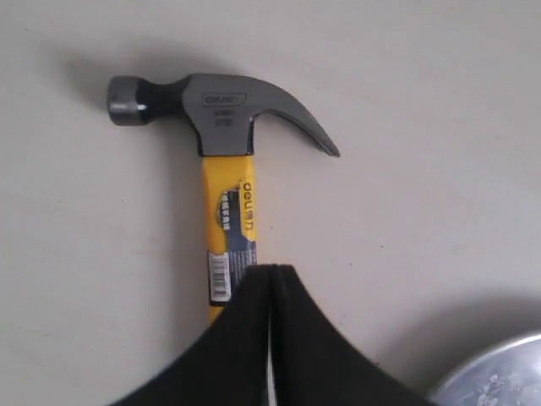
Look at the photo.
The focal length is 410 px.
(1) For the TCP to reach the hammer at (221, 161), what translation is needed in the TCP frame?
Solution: Should be 2.4 centimetres left, 1.4 centimetres up and 8.4 centimetres forward.
